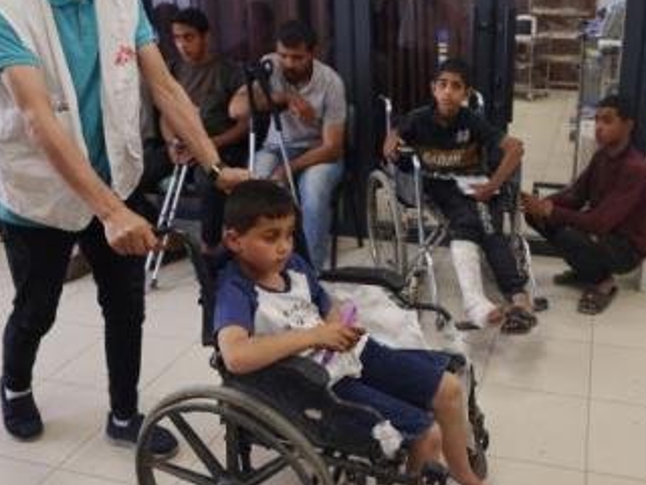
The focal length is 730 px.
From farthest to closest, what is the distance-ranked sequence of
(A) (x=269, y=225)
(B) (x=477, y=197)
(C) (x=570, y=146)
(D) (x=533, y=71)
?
(D) (x=533, y=71) > (C) (x=570, y=146) > (B) (x=477, y=197) > (A) (x=269, y=225)

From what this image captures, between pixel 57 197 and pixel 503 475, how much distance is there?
138 centimetres

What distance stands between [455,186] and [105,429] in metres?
1.53

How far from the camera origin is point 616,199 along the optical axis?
2.78 meters

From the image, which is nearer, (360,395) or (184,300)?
(360,395)

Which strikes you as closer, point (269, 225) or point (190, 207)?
point (269, 225)

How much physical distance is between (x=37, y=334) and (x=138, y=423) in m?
0.39

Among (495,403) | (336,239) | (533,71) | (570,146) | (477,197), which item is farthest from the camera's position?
(533,71)

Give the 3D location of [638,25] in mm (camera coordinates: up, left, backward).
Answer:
(935, -1354, -2958)

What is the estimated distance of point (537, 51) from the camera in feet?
24.2

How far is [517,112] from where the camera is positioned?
6111 mm

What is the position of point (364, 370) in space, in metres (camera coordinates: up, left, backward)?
(-0.30, -0.10, -1.73)

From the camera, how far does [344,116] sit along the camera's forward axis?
10.6ft

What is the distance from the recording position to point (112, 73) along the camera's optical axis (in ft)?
5.95

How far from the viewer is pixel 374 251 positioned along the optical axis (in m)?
3.24

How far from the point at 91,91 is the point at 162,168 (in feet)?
5.49

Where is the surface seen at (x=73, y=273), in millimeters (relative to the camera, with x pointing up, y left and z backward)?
(-137, 1099, -3458)

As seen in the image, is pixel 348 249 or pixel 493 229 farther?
pixel 348 249

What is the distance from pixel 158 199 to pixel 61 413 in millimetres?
1476

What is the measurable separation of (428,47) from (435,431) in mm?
2392

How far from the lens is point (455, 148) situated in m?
2.97

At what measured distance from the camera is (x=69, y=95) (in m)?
1.76

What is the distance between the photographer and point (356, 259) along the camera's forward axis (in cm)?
360
